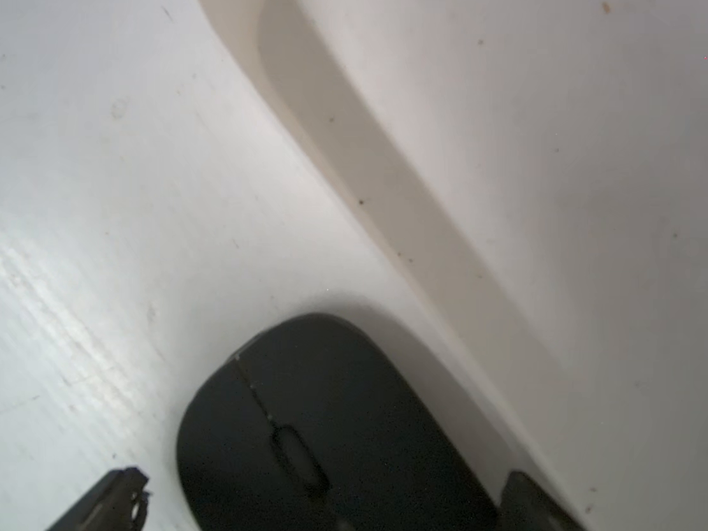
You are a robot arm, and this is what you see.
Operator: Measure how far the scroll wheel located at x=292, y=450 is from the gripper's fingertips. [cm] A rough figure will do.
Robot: about 1 cm
